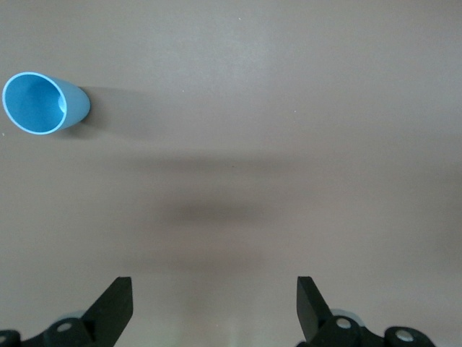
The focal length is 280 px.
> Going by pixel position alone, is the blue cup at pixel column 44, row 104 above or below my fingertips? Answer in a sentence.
In the shot, the blue cup at pixel column 44, row 104 is above the fingertips.
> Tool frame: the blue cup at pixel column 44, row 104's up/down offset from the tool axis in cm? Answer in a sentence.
To bring the jaws onto the blue cup at pixel column 44, row 104 vertically in the wrist view, the gripper should travel 15.0 cm up.
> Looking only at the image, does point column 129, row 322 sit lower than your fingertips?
Yes.
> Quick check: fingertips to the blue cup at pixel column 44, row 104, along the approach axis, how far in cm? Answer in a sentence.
Counting only the direction the gripper points, the blue cup at pixel column 44, row 104 is ahead of the jaw tips by 27.7 cm.
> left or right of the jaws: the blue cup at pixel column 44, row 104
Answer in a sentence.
The lateral correction needed for the blue cup at pixel column 44, row 104 is to the left.
